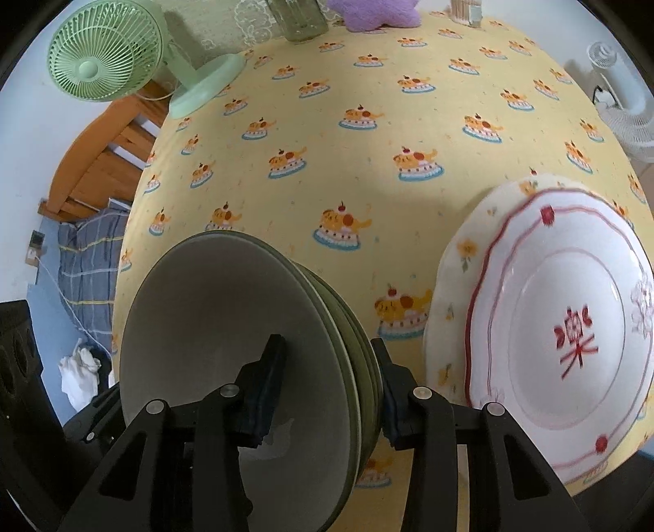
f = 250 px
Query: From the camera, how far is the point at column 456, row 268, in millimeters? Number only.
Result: 116
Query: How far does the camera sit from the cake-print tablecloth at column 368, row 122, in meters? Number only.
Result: 0.197
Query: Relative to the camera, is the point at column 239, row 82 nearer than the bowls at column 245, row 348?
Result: no
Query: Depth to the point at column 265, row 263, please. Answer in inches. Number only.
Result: 3.6
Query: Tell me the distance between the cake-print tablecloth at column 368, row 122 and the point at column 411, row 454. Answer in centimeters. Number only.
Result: 27.2
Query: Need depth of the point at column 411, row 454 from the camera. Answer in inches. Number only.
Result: 5.3
